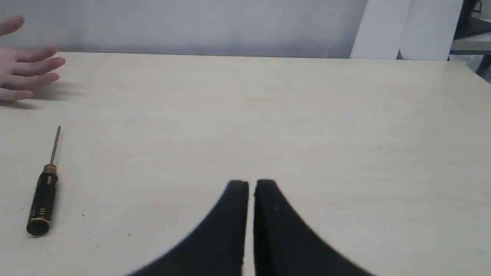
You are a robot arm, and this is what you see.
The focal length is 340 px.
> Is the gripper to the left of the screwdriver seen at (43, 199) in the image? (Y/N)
N
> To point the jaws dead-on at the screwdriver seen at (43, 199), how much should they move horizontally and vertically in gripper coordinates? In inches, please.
7.7 left / 4.4 down
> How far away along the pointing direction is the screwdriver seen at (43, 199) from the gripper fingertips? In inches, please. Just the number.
6.8
